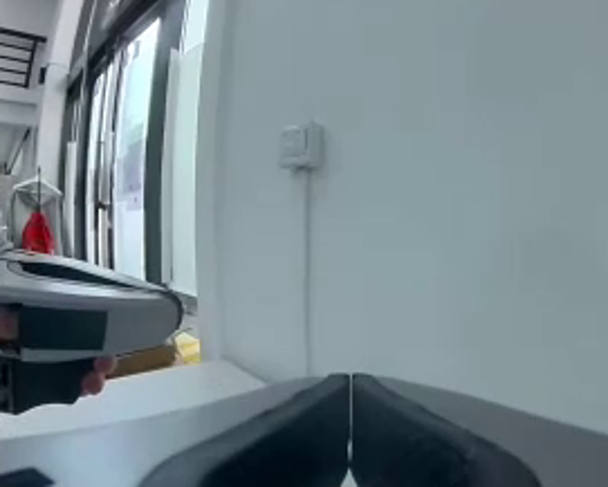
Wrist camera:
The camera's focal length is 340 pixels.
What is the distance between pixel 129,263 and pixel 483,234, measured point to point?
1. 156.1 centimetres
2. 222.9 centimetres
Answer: 2
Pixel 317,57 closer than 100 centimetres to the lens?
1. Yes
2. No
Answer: 1
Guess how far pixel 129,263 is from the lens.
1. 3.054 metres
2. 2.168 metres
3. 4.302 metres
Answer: 2
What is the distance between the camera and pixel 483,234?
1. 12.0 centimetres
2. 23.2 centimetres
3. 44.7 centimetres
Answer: 3
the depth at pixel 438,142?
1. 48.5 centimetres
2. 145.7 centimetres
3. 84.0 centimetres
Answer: 1
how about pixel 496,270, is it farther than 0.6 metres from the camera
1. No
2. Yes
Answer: 1
